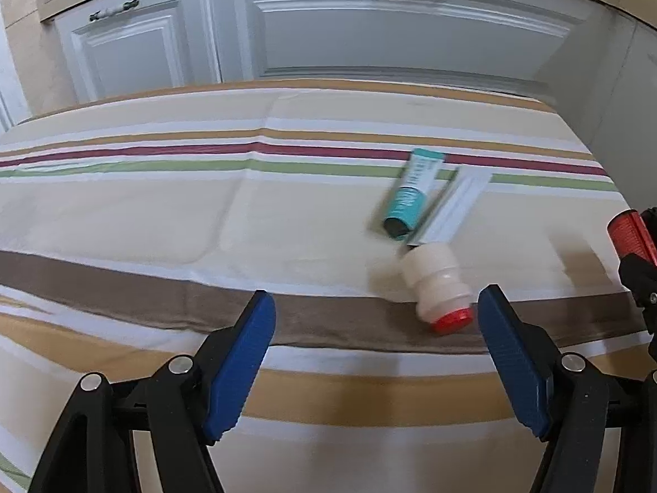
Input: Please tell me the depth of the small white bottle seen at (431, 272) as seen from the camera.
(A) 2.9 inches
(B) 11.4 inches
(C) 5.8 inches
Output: (C) 5.8 inches
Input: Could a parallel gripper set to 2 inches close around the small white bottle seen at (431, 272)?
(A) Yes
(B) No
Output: (A) Yes
